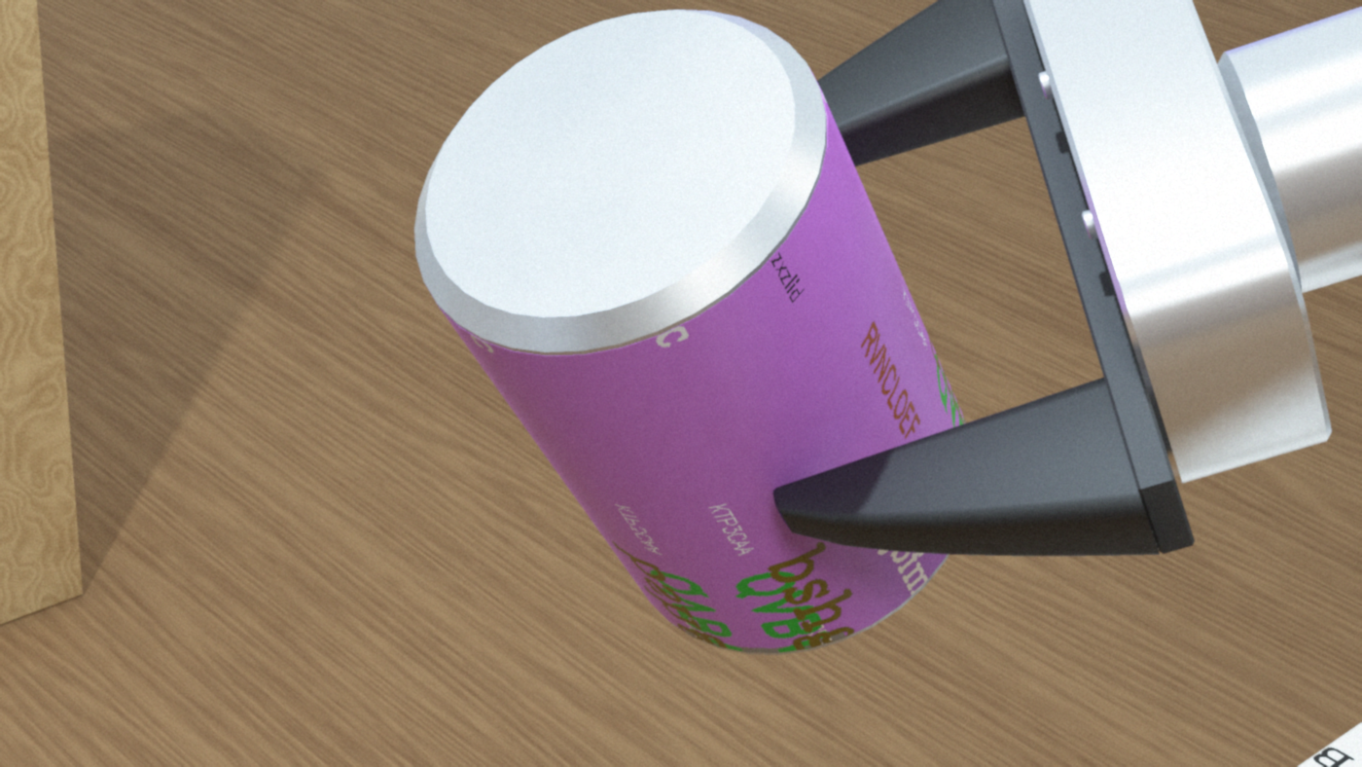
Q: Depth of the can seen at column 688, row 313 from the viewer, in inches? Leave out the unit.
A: 13.4
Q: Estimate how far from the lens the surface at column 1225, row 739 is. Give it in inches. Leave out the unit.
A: 80.1
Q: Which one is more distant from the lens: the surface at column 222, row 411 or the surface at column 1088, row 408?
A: surface at column 222, row 411
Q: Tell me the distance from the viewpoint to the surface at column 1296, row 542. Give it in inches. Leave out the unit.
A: 92.9
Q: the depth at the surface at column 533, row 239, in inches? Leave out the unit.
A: 14.0
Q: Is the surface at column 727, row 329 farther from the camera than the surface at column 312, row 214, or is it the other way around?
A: surface at column 312, row 214
